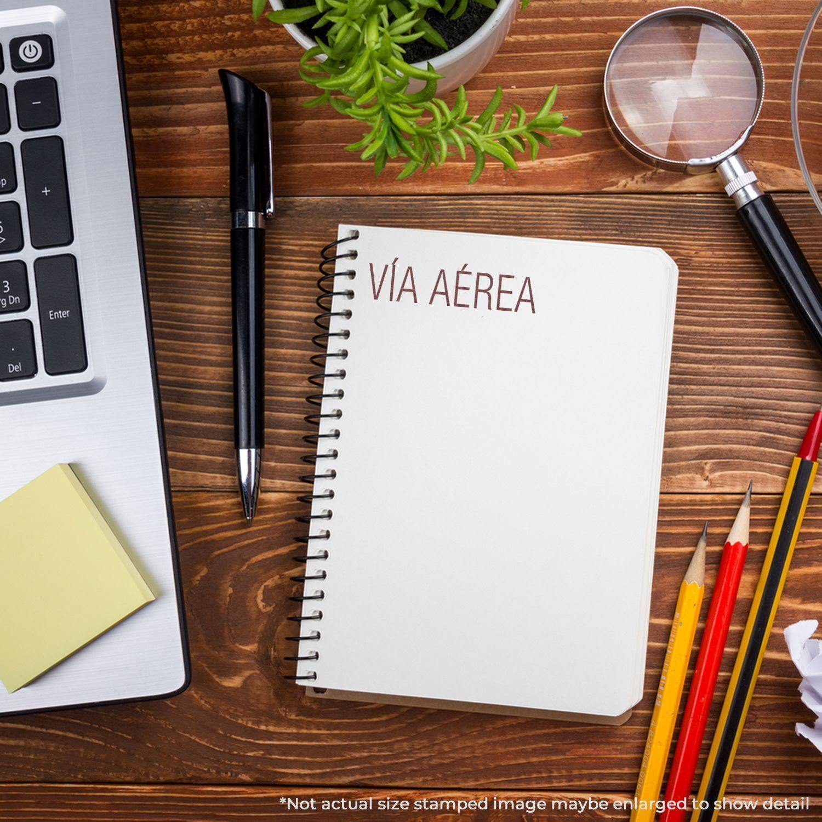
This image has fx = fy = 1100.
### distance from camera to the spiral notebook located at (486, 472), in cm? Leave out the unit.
35.1

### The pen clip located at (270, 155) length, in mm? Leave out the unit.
41

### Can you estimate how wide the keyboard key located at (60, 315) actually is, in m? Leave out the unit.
0.012

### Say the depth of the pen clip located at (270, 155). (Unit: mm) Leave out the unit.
354

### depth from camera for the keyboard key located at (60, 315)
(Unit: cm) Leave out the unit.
32.4

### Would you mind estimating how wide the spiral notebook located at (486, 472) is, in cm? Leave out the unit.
11.0

